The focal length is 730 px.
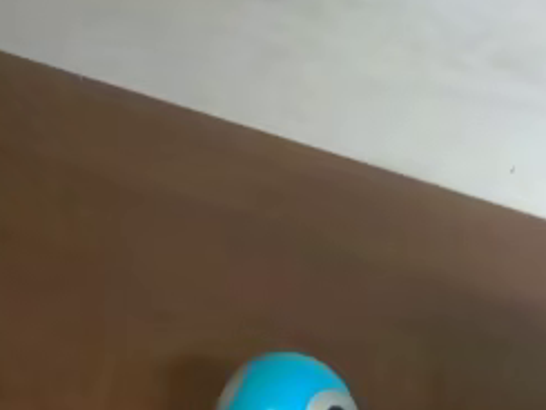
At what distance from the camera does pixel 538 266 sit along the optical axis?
0.55m

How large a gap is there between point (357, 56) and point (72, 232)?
0.946ft

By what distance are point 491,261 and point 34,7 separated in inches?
17.02

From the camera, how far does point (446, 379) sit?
40.2 cm

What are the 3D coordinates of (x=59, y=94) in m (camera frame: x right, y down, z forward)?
(-0.178, -0.091, 0.589)

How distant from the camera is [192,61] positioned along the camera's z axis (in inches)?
24.27

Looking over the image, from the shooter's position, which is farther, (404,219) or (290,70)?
(290,70)

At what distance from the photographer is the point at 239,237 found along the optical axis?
1.553 feet

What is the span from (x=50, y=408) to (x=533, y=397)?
0.856ft

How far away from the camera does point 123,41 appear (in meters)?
0.62

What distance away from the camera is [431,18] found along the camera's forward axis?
1.884 feet

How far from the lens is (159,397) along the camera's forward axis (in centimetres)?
33.3

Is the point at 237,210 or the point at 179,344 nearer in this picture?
the point at 179,344

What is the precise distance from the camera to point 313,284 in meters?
0.45

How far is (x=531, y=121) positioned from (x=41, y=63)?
42.2 centimetres

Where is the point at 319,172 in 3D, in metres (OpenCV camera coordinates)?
(0.036, -0.026, 0.590)

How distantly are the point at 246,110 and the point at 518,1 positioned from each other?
0.763ft

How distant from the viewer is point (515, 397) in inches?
15.96

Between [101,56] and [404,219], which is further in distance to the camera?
[101,56]

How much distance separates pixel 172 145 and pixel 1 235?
18.5cm

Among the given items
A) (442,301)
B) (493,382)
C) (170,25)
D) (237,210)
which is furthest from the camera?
(170,25)

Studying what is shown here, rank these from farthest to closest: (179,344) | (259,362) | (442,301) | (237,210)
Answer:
(237,210)
(442,301)
(179,344)
(259,362)

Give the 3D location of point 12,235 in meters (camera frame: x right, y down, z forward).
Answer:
(-0.150, 0.017, 0.408)
